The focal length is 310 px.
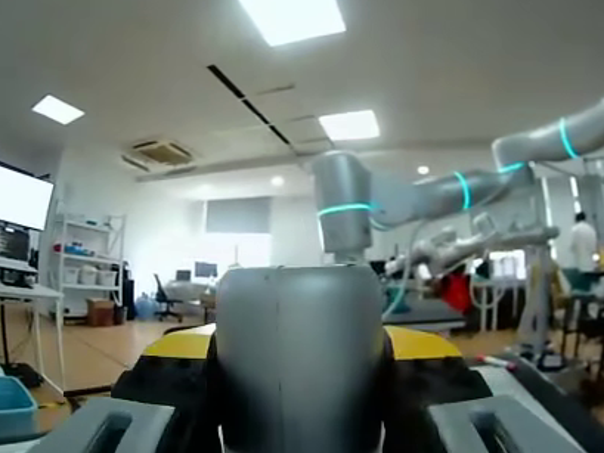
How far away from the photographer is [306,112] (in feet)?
10.371

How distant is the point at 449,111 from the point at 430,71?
77.6cm

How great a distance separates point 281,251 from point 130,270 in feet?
8.587

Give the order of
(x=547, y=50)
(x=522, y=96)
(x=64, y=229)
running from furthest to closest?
(x=64, y=229) → (x=522, y=96) → (x=547, y=50)

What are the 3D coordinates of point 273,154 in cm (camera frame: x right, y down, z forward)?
(-39.8, -101.6, 431.9)

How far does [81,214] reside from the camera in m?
4.022

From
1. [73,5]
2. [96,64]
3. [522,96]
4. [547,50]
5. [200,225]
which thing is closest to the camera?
[73,5]

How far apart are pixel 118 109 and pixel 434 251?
3.369m

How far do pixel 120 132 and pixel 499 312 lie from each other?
589.8 centimetres

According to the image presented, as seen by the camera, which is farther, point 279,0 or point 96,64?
point 96,64

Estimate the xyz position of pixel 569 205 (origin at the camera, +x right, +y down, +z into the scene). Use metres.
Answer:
(4.246, -0.198, 3.629)

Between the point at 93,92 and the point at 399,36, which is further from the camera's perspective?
the point at 93,92

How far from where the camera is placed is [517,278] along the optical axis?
147.65 inches

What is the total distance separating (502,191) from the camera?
0.662 metres

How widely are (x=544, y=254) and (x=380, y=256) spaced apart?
310.8cm

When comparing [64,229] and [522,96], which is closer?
[522,96]

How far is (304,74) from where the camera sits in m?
2.491

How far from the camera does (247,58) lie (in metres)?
2.243

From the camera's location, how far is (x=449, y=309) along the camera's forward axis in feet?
5.953

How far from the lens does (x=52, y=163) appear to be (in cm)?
376.2

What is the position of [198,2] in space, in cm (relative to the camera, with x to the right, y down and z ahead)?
(-70.4, -146.9, 160.0)

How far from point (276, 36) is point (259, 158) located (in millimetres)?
2602

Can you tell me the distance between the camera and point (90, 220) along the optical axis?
4.108m
